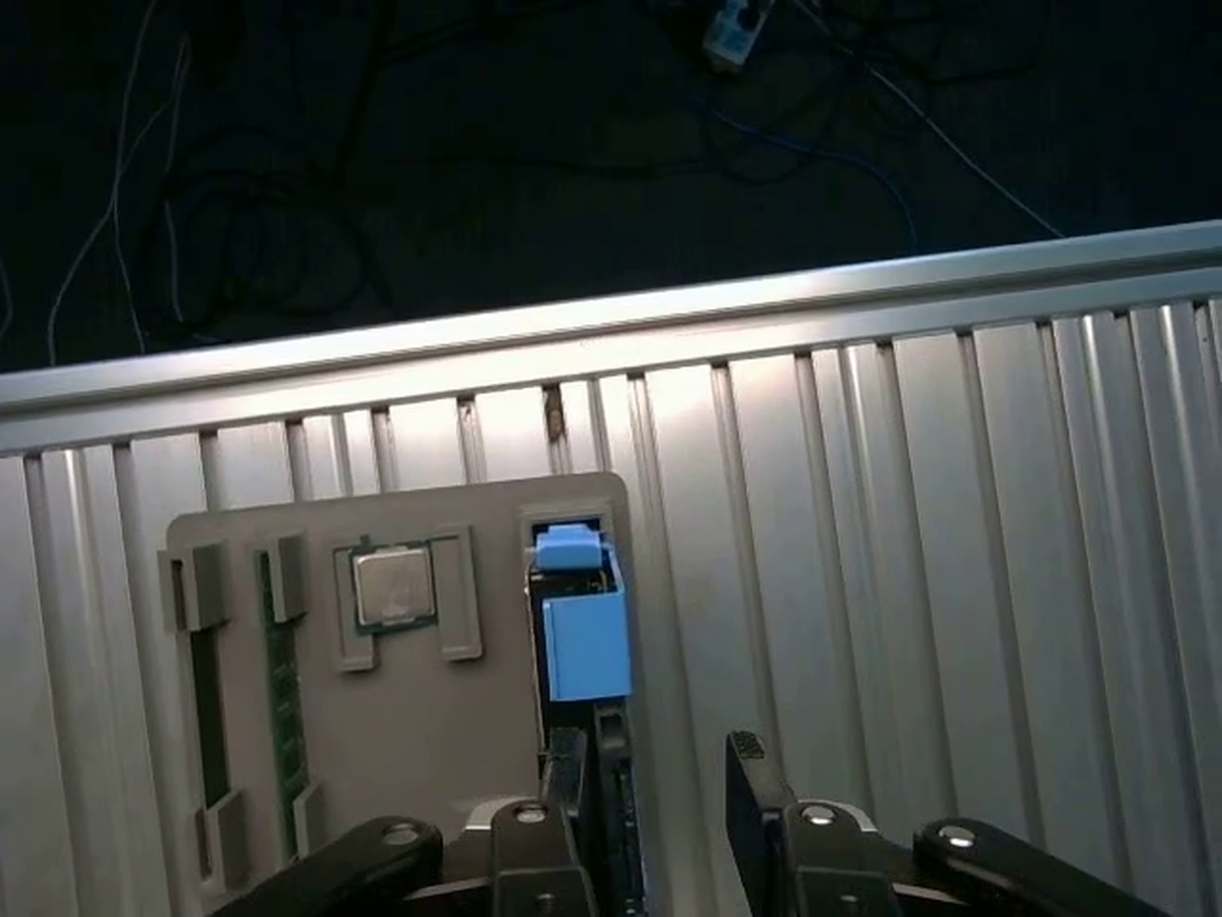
Input: Work out how far the disk at x=583, y=639 is from the camera's viewpoint.
Output: 0.191 m
Input: Tell me how wide the processor chip at x=396, y=585 is.
Output: 0.033 m
Input: Checking: how far is the ribbed tabletop at x=915, y=574 from the grey holder tray at x=432, y=765?
Output: 0.241 m
